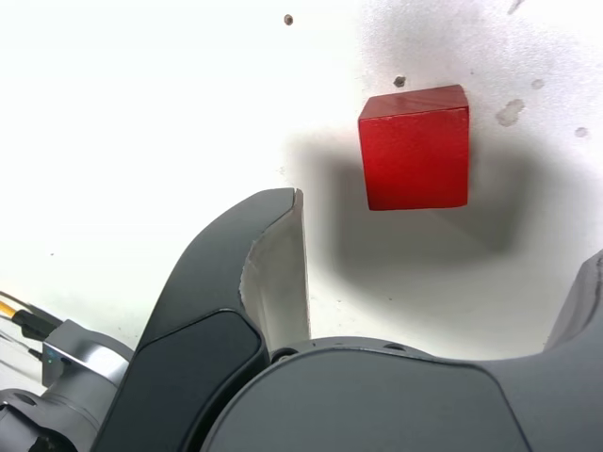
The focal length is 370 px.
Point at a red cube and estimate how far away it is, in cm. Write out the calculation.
Pixel: (415, 131)
Edges: (363, 156), (468, 144)
Size in pixels = √((468 - 363)² + (156 - 144)²) = 106 px
True size ≈ 3.7 cm
Distance = focal length × true size / size in pixels = 370 × 3.7 / 106 = 12.9 cm
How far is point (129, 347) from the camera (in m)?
0.348
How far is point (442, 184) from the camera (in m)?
0.137
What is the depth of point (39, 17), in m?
0.199
